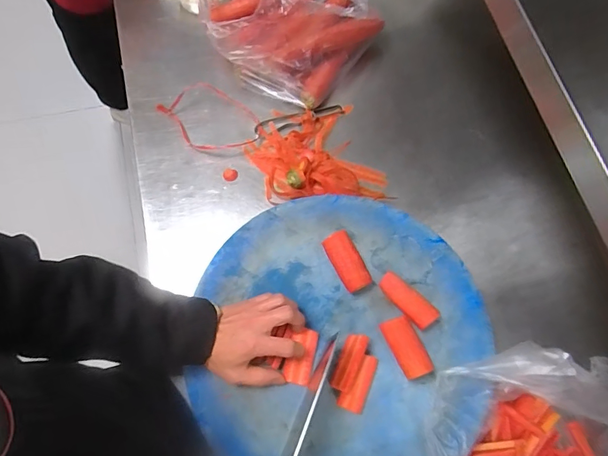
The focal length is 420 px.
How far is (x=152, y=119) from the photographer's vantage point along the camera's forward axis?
74.3 centimetres

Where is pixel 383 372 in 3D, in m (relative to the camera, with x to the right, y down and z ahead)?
(0.105, 0.189, 0.555)

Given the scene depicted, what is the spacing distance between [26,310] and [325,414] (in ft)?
1.17

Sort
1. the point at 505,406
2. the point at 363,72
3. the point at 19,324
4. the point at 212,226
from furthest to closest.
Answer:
the point at 363,72 > the point at 212,226 > the point at 505,406 > the point at 19,324

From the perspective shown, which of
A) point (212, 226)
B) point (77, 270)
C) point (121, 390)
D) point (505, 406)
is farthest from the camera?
point (212, 226)

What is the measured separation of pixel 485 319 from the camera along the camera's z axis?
1.929ft

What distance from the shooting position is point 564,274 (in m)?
0.68

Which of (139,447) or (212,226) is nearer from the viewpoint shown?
(139,447)

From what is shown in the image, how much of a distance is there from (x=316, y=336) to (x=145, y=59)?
0.62m

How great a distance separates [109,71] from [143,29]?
27.68 inches

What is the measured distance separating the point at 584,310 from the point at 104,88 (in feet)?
4.94

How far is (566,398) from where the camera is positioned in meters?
0.48

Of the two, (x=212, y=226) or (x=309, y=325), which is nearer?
(x=309, y=325)

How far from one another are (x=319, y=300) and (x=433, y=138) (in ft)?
1.25

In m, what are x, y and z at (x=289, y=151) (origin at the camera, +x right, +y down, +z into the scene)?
(-0.024, -0.129, 0.719)

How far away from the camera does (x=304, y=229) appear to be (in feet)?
2.02

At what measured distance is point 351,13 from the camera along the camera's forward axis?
2.178 feet

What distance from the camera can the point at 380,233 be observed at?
0.61 m

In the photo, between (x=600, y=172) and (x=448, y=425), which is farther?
(x=600, y=172)

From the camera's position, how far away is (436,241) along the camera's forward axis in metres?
0.61

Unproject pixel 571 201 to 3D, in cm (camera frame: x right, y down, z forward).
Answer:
(46.7, -4.7, 73.9)

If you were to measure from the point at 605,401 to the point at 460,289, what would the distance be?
0.664 ft

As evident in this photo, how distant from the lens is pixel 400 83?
2.822 ft
